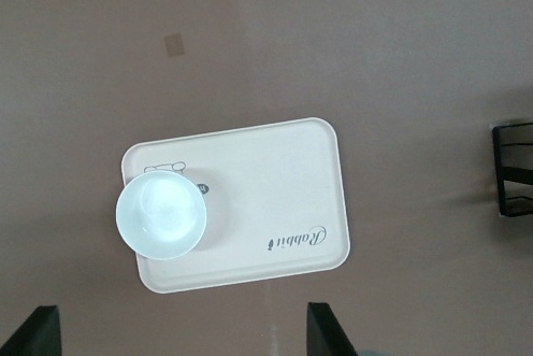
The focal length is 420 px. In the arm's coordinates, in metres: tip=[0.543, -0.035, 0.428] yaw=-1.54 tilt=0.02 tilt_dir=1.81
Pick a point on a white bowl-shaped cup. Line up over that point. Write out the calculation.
White bowl-shaped cup: pixel (161, 208)
Going straight down, the gripper lands at: (212, 169)
Offset right in the image ≈ -0.072 m
Offset up in the image ≈ -0.050 m
Image right, in the arm's axes = (cos(yaw), sin(yaw)) = (cos(-1.54), sin(-1.54)) = (0.031, -1.000)
Image up, in the arm's axes = (-sin(yaw), cos(yaw)) = (1.000, 0.031)
Move = offset right × image right + offset up × image up = -0.072 × (0.031, -1.000) + (-0.050) × (1.000, 0.031) = (-0.052, 0.070) m
Goal = tip + move = (0.543, -0.035) + (-0.052, 0.070) = (0.491, 0.035) m
Length of the move = √((-0.052)² + 0.070²) = 0.087 m
Lined up already (within 0.02 m)? 0.087 ≥ 0.02, so no
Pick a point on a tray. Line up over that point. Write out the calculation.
Tray: pixel (269, 181)
Going straight down, the gripper lands at: (212, 169)
Offset right in the image ≈ 0.080 m
Offset up in the image ≈ -0.017 m
Image right, in the arm's axes = (cos(yaw), sin(yaw)) = (cos(-1.54), sin(-1.54)) = (0.031, -1.000)
Image up, in the arm's axes = (-sin(yaw), cos(yaw)) = (1.000, 0.031)
Move = offset right × image right + offset up × image up = 0.080 × (0.031, -1.000) + (-0.017) × (1.000, 0.031) = (-0.015, -0.081) m
Goal = tip + move = (0.543, -0.035) + (-0.015, -0.081) = (0.528, -0.116) m
Length of the move = √((-0.015)² + (-0.081)²) = 0.082 m
Lined up already (within 0.02 m)? 0.082 ≥ 0.02, so no
